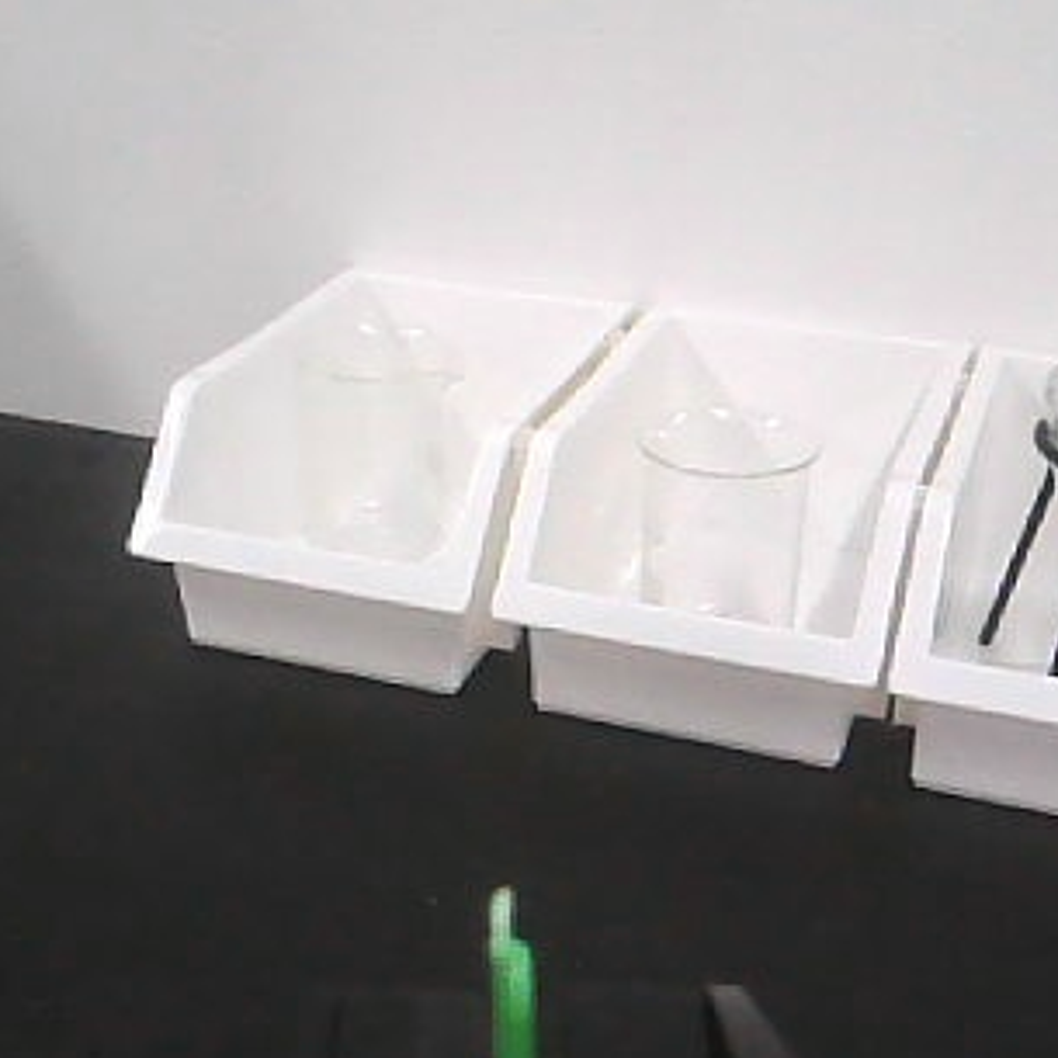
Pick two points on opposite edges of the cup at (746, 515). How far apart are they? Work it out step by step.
True size: about 6.6 cm
Opposite edges: (644, 500), (802, 524)
Size in the image = sqrt((802 - 644)^2 + (524 - 500)^2) = 160 px
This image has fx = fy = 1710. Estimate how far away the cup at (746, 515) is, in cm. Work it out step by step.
Depth = focal length * true size / size in the image = 1710 * 6.6 / 160 = 70.5 cm
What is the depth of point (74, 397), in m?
0.982
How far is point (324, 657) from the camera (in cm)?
74.1
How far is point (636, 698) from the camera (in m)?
0.696
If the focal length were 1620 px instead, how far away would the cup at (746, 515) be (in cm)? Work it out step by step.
Depth = focal length * true size / size in the image = 1620 * 6.6 / 160 = 66.8 cm
